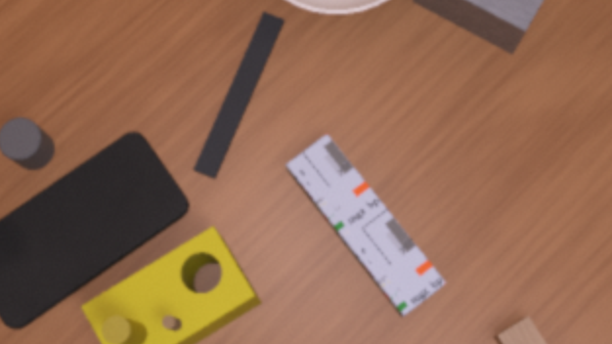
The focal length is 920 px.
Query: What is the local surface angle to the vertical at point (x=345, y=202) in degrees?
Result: 90
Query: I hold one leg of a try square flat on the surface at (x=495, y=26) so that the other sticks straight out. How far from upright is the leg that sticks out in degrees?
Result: 89
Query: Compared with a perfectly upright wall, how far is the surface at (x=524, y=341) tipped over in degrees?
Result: 90
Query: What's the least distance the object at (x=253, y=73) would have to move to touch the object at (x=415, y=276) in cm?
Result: 4.7
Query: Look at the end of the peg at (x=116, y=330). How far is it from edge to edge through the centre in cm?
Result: 1.7
